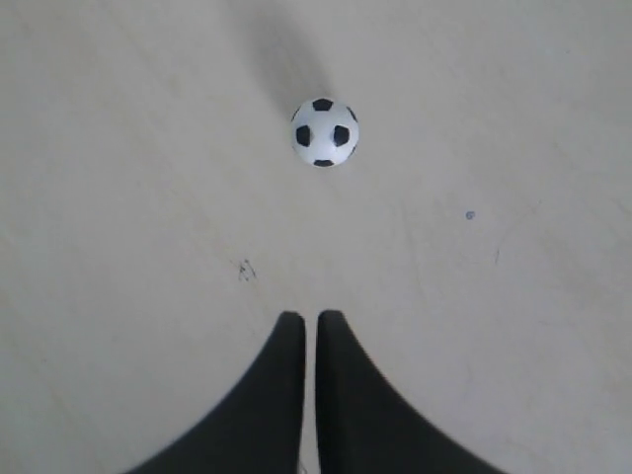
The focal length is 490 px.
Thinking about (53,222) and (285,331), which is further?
(53,222)

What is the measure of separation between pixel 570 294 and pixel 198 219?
0.653ft

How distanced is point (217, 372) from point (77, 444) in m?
0.10

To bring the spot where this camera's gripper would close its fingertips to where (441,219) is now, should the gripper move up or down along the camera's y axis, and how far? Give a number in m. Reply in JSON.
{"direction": "up", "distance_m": 0.030}

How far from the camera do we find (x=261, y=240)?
270mm

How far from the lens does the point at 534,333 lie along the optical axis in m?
0.25

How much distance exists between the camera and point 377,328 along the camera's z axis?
26.1 cm

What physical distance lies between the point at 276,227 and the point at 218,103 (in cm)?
7.7

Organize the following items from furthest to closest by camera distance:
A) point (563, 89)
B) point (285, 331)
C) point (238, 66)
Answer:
point (238, 66), point (563, 89), point (285, 331)

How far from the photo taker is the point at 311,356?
3.96 inches

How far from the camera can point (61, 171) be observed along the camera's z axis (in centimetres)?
28.8

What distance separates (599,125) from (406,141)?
9.4 centimetres

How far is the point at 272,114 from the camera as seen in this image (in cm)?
26.9

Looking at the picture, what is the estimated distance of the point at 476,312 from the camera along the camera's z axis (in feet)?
0.83

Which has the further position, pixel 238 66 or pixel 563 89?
pixel 238 66

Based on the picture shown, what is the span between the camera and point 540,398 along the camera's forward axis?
248 millimetres

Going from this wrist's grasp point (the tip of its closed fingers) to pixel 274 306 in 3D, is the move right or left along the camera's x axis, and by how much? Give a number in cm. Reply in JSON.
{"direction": "left", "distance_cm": 2.2}

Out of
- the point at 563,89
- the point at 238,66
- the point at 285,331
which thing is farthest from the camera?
the point at 238,66

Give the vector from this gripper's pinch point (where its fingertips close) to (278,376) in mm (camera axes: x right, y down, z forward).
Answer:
(-6, -4, -35)

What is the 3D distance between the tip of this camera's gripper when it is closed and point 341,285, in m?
0.14

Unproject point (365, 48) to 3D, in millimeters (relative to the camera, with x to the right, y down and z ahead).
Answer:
(27, -89, 260)

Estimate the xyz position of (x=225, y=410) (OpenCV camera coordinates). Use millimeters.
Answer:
(-14, 30, 75)

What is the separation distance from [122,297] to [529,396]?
0.23 metres

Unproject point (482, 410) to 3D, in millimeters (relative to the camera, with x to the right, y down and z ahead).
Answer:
(86, 100, 253)

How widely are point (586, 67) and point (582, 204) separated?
68mm

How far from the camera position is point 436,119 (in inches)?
10.02

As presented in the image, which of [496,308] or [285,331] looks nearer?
[285,331]
